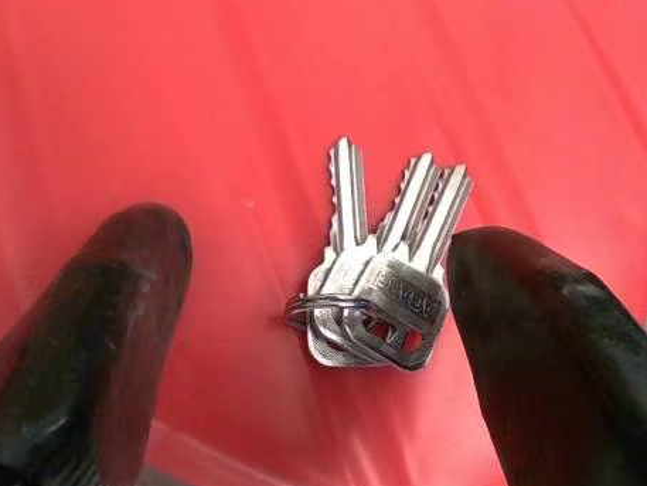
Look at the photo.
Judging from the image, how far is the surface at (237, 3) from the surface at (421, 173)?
5.9 cm
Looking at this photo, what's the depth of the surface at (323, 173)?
12.7 cm
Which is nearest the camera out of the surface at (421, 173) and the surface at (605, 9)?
the surface at (421, 173)
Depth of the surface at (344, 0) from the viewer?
14.2 cm
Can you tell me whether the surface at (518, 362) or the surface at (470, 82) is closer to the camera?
the surface at (518, 362)
